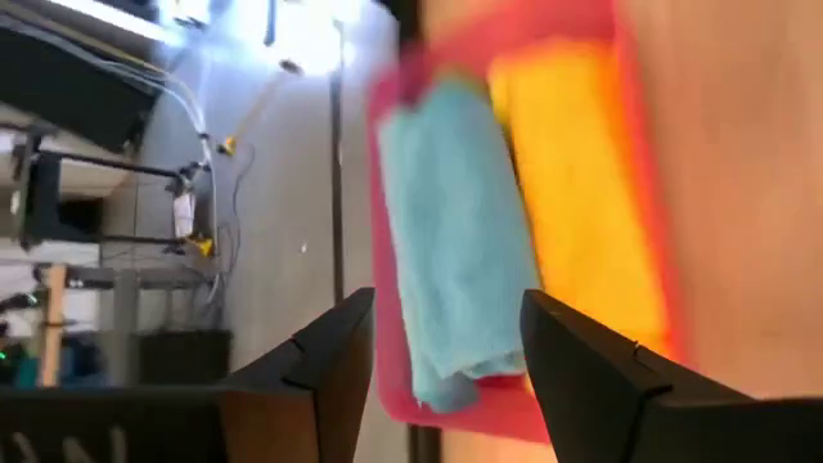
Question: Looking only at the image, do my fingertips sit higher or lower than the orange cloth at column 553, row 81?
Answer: lower

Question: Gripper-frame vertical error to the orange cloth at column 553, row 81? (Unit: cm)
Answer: up: 5.7 cm

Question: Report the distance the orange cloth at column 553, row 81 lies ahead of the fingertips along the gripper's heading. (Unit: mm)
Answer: 137 mm

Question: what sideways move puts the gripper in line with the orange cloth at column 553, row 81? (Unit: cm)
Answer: right: 6.2 cm

